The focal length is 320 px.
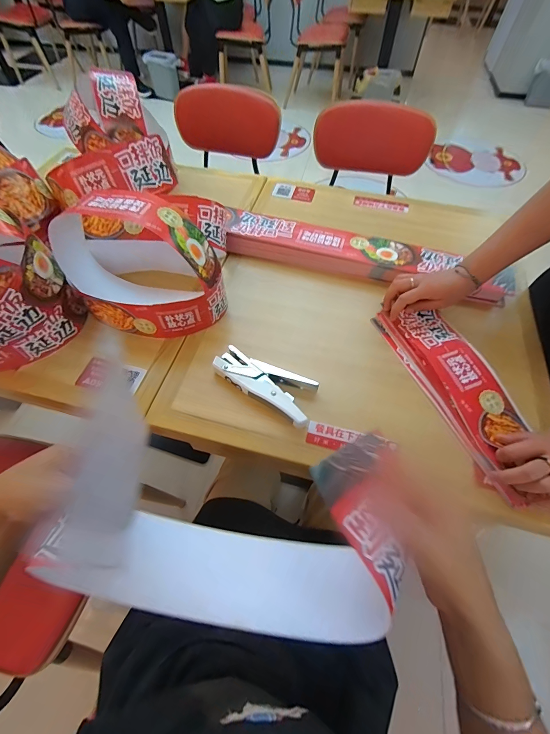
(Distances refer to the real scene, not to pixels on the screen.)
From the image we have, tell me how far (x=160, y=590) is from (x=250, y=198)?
2.512ft

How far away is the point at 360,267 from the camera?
1.969ft

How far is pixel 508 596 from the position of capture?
1365 millimetres

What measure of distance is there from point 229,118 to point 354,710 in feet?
4.69

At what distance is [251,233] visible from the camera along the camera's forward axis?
0.64 metres

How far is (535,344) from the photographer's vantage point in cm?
54.2

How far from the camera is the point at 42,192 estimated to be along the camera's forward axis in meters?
0.56

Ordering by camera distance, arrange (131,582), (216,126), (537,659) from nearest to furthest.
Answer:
(131,582)
(216,126)
(537,659)

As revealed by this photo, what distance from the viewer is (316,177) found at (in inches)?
82.89

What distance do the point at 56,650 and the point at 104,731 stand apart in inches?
18.97

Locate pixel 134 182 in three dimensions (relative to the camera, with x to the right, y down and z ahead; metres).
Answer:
(-0.236, -0.311, 0.533)

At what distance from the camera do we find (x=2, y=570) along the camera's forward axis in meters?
0.30

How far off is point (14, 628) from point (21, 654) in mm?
54

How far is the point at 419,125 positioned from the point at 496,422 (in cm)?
95.5

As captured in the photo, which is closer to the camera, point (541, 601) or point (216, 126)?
point (216, 126)

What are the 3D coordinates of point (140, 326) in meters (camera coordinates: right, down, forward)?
(-0.219, -0.065, 0.516)

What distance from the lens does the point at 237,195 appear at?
859mm

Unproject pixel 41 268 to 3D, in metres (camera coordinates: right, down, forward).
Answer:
(-0.337, -0.141, 0.457)

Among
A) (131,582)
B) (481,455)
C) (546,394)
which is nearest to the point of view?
(131,582)

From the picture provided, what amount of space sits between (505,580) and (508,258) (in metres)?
1.57

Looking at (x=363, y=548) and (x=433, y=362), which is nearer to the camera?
(x=363, y=548)

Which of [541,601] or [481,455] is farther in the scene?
[541,601]

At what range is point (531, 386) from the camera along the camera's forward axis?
0.51 m
